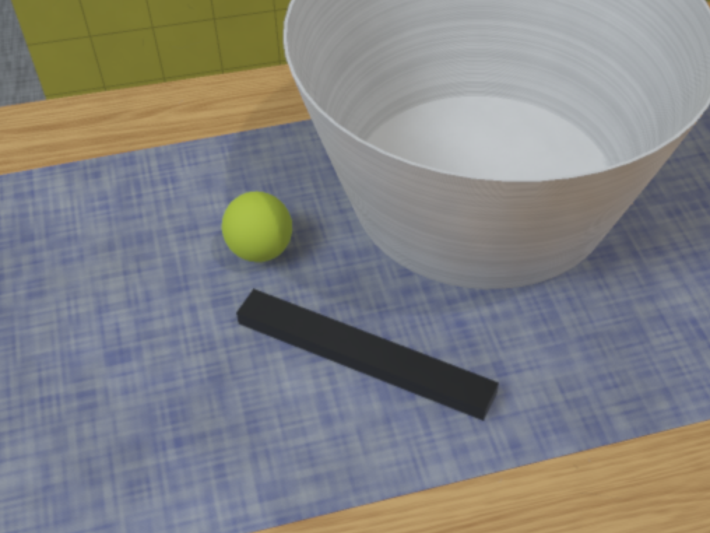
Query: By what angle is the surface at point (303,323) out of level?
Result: 0 degrees
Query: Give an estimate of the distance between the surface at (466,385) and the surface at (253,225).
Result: 0.127m
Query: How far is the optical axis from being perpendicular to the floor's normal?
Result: 49 degrees
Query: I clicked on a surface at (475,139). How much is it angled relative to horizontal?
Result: 0 degrees
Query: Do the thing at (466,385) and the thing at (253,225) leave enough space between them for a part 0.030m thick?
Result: No
